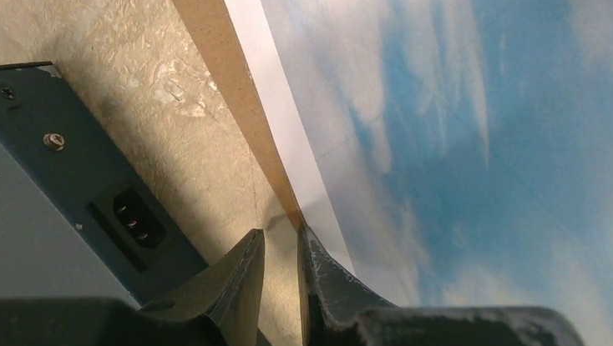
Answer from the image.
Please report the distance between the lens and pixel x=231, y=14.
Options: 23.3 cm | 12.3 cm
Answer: 12.3 cm
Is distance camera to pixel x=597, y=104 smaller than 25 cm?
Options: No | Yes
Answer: Yes
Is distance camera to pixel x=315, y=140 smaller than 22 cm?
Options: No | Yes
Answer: Yes
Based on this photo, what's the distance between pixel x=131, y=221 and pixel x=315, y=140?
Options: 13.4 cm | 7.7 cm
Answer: 7.7 cm
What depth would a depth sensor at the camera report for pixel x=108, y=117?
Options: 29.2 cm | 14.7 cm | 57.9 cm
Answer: 14.7 cm
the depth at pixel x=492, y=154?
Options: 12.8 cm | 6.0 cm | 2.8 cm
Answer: 12.8 cm
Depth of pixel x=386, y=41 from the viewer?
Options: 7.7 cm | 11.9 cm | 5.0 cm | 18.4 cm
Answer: 11.9 cm
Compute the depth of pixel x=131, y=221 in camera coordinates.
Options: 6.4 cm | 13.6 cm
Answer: 13.6 cm
